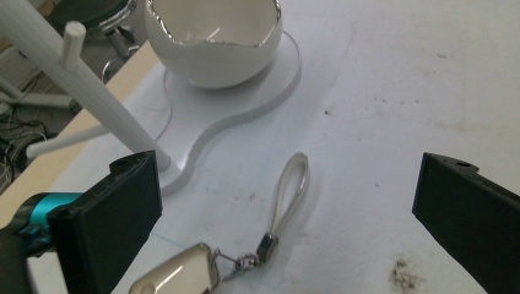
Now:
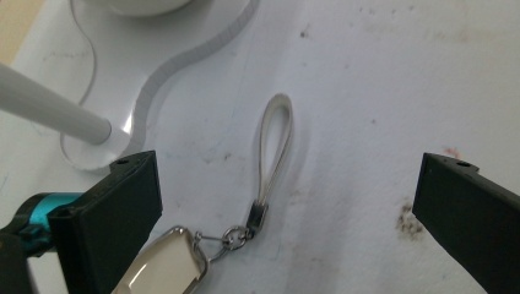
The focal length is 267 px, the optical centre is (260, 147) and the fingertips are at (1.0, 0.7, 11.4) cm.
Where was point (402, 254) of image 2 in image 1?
out of view
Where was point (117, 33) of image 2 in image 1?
[190, 98]
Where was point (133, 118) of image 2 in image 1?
[188, 157]
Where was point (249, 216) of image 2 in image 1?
[260, 243]
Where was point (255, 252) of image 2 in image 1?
[261, 280]
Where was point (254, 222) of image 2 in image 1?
[263, 249]
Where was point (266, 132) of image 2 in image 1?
[286, 182]
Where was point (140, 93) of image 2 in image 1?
[196, 140]
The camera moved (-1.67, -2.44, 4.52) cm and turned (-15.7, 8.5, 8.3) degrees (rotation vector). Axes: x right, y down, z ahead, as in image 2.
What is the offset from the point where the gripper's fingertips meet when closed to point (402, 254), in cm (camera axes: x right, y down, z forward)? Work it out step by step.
In image 1: out of view, so can't triangulate
Depth ≈ 16.1 cm
Right of the camera = (x − centre x) × depth ÷ focal length = (402 − 260) × 16.1 ÷ 267 = 8.6 cm
Down from the camera = (y − centre y) × depth ÷ focal length = (254 − 147) × 16.1 ÷ 267 = 6.5 cm
Offset = (right, down, depth) − fingertips = (8.6, 6.5, 16.1) − (1.0, 0.7, 11.4) = (7.6, 5.8, 4.7) cm
Is that point where the fingertips would close? no
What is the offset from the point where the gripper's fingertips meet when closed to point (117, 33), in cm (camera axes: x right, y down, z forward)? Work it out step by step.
In image 1: (190, 98)
Lens distortion: small
Corrected for the turn = (190, 98) rotated by (15.7, -8.5, -8.3) degrees = (123, 27)
Disparity in x = 123 − 117 = 6 px, too small to triangulate
Depth ≈ 21.3 cm
Right of the camera = (x − centre x) × depth ÷ focal length = (117 − 260) × 21.3 ÷ 267 = -11.4 cm
Down from the camera = (y − centre y) × depth ÷ focal length = (33 − 147) × 21.3 ÷ 267 = -9.1 cm
Offset = (right, down, depth) − fingertips = (-11.4, -9.1, 21.3) − (1.0, 0.7, 11.4) = (-12.4, -9.8, 9.9) cm
Is that point where the fingertips would close? no
